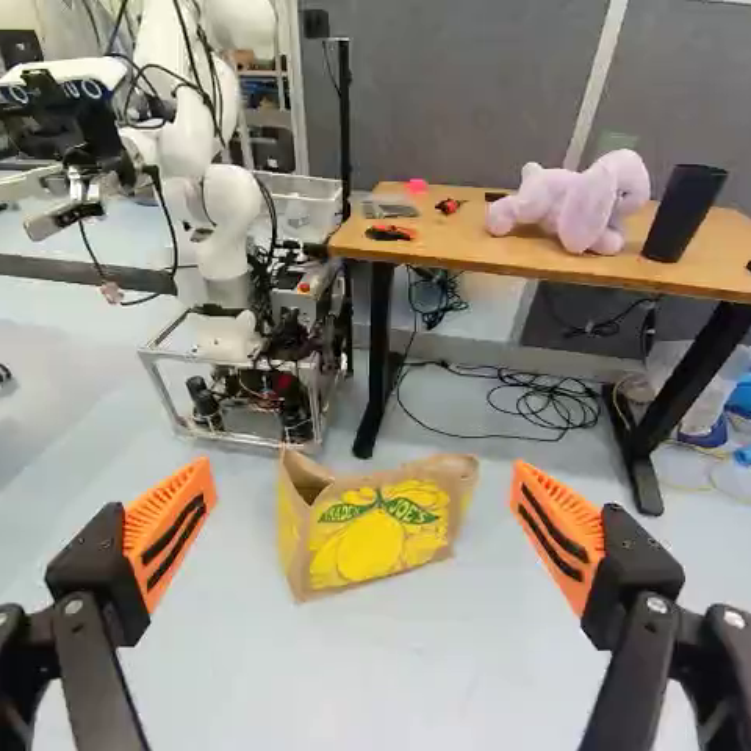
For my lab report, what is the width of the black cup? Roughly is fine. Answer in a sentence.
The real width of the black cup is roughly 79 millimetres.

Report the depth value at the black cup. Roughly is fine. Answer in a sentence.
The black cup lies at roughly 663 millimetres from the camera.

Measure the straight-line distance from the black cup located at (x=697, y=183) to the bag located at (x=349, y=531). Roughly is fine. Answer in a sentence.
Measured in 3D, the distance from the black cup located at (x=697, y=183) to the bag located at (x=349, y=531) is 983 millimetres.

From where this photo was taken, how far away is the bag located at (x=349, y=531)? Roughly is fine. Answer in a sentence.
The picture puts the bag located at (x=349, y=531) at a depth of 888 millimetres.

